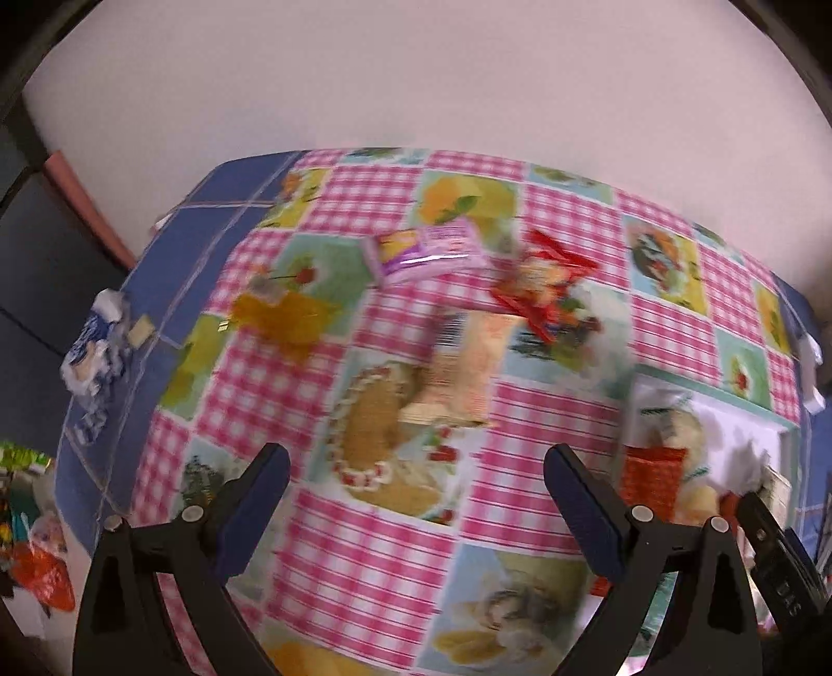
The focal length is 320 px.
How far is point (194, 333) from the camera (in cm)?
29.3
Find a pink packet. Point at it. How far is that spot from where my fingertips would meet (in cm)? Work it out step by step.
Where the fingertips would meet: pixel (414, 440), depth ≈ 13.1 cm
Pink packet: pixel (423, 252), depth ≈ 25.9 cm
Forward = object depth − fingertip depth = 25.9 − 13.1 = 12.8 cm
Right of the fingertips ≈ 0.7 cm
Down from the fingertips ≈ -12.3 cm
Total distance = √(forward² + right² + down²) = √(12.8² + 0.7² + (-12.3)²) = 17.8 cm
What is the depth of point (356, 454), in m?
0.23
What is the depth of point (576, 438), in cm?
21.9
